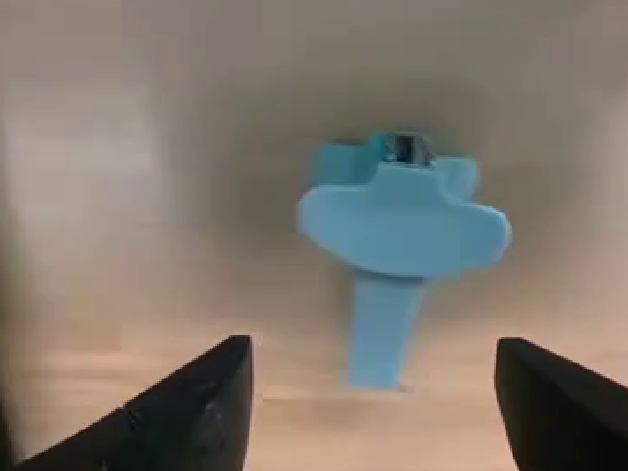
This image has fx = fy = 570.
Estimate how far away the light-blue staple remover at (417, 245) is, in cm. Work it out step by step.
Real size ~ 2.9 cm
Edge pixels: (351, 267), (505, 217)
Size in pixels = sqrt((505 - 351)**2 + (267 - 217)**2) = 162 px
Depth = focal length * real size / size in pixels = 570 * 2.9 / 162 = 10.2 cm
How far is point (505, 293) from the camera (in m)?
0.137
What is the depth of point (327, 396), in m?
0.149
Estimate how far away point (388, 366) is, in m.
0.123
